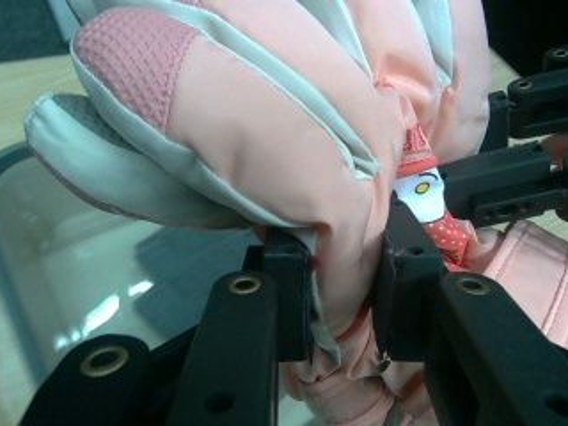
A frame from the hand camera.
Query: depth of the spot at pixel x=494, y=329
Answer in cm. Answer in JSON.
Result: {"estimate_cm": 5.9}
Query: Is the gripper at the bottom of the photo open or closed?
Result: Closed on the pink item
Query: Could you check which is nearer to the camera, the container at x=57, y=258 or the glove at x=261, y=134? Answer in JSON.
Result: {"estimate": "glove"}
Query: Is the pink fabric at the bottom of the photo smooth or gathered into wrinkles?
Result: It is gathered into wrinkles.
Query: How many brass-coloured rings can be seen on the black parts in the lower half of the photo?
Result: There are three brass-coloured rings.
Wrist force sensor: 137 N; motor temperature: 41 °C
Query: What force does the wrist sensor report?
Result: The wrist force sensor reports 137 N.
